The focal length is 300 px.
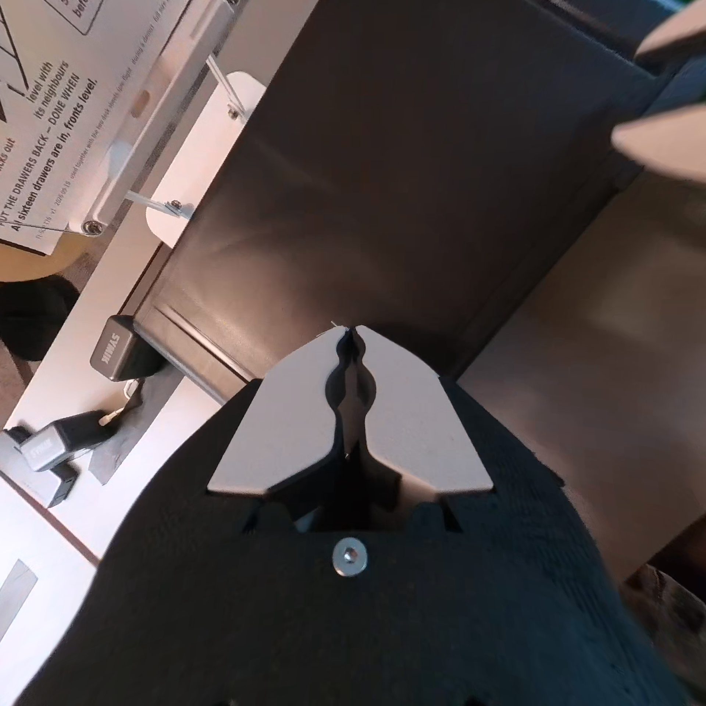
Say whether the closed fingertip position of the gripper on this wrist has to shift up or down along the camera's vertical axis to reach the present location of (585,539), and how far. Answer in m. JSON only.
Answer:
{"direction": "down", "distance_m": 0.044}

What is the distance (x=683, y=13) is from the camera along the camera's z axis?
10.0 centimetres

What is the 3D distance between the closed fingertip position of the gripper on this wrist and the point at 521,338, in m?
0.27

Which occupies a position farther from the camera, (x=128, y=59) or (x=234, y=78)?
(x=234, y=78)

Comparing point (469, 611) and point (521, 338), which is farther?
point (521, 338)

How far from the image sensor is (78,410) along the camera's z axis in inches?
17.24

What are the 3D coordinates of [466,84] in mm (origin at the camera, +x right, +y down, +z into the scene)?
(49, -116, 128)

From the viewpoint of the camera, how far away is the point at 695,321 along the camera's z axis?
0.30 meters

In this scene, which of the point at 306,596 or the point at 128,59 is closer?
the point at 306,596

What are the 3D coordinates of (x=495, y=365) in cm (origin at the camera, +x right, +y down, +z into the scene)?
(16.2, 1.5, 33.9)

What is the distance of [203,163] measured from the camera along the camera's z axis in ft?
1.22

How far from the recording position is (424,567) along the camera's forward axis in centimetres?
4.8

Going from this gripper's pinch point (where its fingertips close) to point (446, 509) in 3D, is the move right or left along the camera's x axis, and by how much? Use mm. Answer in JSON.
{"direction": "right", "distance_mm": 20}

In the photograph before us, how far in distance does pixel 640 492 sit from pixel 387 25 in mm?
464

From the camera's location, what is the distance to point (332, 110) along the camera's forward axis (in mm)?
139

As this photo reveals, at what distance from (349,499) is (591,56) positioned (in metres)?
0.35

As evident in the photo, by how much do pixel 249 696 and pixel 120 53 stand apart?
1.015 feet

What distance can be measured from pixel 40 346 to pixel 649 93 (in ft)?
5.97

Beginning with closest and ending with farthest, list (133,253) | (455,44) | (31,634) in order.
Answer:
1. (455,44)
2. (133,253)
3. (31,634)

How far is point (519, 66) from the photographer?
124 mm

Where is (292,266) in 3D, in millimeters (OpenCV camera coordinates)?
(-30, -43, 148)

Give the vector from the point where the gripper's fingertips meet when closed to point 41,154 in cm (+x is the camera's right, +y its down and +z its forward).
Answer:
(-20.4, -12.0, 5.1)

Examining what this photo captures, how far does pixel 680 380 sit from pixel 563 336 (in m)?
0.12

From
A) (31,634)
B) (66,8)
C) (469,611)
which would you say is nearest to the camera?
(469,611)

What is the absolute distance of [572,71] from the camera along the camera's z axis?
12.1 centimetres

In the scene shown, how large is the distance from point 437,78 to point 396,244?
0.238 ft

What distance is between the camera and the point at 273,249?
0.488 feet
